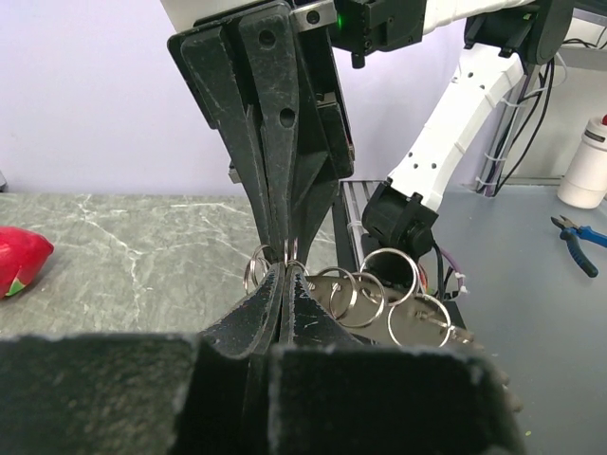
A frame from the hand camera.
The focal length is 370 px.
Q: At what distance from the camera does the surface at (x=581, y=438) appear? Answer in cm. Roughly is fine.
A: 38cm
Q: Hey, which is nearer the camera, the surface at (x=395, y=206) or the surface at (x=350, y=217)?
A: The surface at (x=395, y=206)
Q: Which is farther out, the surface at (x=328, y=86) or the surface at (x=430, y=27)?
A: The surface at (x=430, y=27)
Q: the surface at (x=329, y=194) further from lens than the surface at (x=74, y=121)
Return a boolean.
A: False
